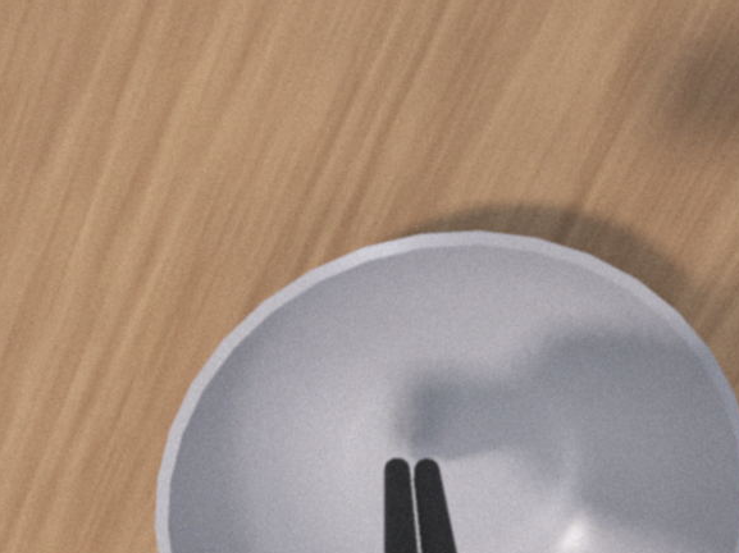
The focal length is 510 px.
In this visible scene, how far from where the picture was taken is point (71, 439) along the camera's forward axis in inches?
6.36

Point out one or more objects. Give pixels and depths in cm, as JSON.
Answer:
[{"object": "bowl", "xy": [512, 414], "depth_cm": 15.8}]

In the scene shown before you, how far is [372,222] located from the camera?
0.152 metres

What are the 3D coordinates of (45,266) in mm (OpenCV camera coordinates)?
(-96, -3, 153)

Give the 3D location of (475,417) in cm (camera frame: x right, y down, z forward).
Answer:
(3.3, 4.4, 15.8)

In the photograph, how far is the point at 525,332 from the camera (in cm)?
14.8

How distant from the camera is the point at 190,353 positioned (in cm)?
15.8

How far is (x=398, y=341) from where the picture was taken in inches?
6.03

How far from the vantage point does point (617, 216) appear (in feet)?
0.501

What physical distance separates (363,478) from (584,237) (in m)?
0.101

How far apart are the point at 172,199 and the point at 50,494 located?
0.104 m

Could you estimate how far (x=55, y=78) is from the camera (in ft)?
0.474

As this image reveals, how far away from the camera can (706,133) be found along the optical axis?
5.87 inches

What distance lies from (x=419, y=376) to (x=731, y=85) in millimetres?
124
